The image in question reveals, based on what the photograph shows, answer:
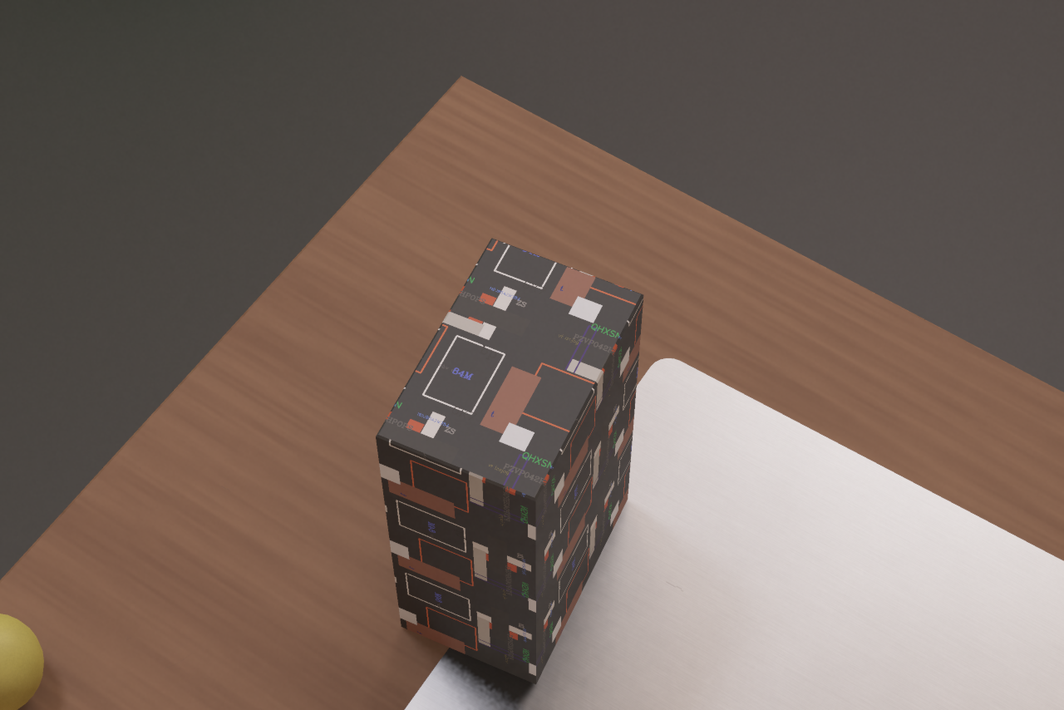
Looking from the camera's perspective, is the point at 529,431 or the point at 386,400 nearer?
the point at 529,431

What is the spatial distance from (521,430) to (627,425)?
108 millimetres

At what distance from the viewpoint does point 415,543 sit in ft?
2.551

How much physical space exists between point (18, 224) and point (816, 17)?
76.4 centimetres

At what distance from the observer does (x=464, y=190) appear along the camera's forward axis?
3.222 feet

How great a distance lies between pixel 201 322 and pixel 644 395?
860mm

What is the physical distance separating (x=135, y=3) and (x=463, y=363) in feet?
4.166

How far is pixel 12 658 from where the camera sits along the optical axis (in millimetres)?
806

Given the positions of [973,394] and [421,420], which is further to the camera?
[973,394]

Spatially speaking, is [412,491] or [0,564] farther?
[0,564]

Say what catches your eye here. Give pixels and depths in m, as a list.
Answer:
- box [511, 456]: 0.713 m

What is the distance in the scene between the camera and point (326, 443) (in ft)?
2.966

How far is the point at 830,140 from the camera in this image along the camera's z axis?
1.813 m

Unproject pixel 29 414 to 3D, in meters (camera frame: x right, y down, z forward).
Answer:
(-0.418, 0.049, 1.658)

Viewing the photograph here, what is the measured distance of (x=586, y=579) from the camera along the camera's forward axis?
2.826ft

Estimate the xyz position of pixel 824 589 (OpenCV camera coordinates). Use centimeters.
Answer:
(12.6, 10.1, 86.3)

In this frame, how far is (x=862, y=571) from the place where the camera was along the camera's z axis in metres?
0.868

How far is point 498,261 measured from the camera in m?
0.759
